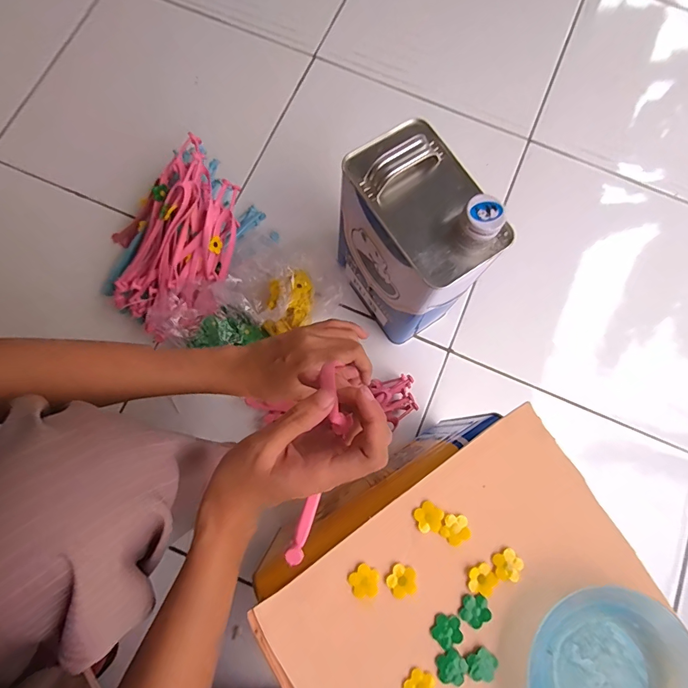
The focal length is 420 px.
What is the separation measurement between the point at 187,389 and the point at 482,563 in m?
0.280

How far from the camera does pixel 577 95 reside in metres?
0.727

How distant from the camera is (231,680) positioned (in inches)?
19.91

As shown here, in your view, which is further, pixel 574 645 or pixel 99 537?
pixel 574 645

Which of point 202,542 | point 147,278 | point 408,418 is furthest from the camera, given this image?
point 408,418

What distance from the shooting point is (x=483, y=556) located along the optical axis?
332 mm

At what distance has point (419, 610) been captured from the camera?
1.058ft

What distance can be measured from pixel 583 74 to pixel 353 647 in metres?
0.924

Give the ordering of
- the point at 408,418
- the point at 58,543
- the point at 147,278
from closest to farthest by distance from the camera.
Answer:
the point at 58,543, the point at 147,278, the point at 408,418

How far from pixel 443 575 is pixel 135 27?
3.029 feet

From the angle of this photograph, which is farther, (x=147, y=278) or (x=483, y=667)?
(x=147, y=278)

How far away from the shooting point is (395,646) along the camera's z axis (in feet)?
1.038

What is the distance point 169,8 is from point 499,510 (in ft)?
2.956

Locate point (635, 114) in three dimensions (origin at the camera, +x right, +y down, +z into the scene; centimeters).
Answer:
(51.0, -40.2, 73.1)

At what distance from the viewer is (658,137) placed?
2.366 feet

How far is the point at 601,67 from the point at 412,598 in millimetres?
907

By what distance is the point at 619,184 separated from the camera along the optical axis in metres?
0.704

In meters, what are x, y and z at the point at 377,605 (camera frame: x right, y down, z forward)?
(0.026, 0.202, 0.323)

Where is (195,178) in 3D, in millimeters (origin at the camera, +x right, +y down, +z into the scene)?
(-180, -201, 507)

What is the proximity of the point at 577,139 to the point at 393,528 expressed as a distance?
2.318 feet

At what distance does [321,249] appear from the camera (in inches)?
24.73

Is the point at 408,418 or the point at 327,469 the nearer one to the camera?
the point at 327,469

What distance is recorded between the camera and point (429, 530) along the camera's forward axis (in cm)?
33.4
